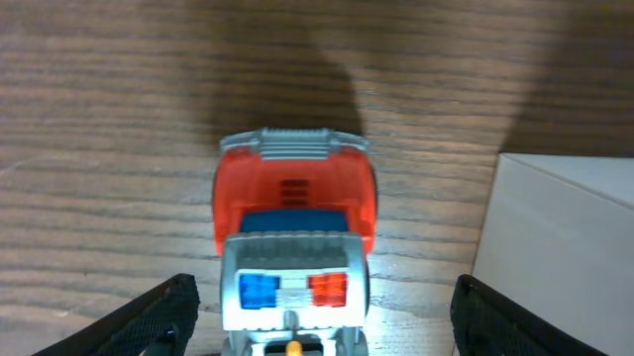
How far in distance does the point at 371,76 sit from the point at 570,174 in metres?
0.087

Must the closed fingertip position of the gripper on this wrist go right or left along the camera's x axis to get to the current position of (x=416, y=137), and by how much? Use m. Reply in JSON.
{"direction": "right", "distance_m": 0.046}

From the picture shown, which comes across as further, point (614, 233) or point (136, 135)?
point (136, 135)

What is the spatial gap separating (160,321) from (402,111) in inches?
4.78

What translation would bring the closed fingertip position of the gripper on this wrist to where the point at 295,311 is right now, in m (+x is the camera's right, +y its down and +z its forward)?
(-0.005, 0.003, -0.008)

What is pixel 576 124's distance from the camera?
0.151 m

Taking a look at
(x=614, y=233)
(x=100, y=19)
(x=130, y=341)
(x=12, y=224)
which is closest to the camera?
(x=130, y=341)

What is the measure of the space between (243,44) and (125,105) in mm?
58

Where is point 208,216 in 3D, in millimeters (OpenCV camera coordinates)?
(-54, 18, 156)

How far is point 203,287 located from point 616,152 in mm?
219

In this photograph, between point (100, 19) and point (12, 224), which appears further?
point (12, 224)

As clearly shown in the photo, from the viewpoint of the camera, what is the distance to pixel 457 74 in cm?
14.2

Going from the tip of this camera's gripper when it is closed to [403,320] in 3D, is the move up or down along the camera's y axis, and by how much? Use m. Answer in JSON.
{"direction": "down", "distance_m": 0.046}

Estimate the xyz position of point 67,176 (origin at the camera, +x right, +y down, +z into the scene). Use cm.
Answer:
(-11.5, -0.1, 14.6)

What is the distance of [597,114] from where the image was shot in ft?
0.494

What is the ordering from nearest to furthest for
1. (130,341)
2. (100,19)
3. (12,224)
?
(130,341), (100,19), (12,224)

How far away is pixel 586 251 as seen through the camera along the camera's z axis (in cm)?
10.6

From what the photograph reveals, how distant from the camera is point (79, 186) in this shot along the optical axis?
14.8 cm

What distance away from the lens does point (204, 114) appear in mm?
141

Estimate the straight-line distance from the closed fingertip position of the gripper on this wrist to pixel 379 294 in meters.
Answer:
0.090

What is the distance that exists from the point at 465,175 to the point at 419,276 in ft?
0.193

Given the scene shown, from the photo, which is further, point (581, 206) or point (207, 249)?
point (207, 249)

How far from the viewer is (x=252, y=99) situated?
0.461ft

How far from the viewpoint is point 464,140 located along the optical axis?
15.2 cm

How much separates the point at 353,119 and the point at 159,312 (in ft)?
0.344

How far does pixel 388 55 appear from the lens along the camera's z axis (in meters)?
0.138

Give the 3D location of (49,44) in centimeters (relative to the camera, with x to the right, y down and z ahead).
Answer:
(-11.0, -5.5, 13.0)
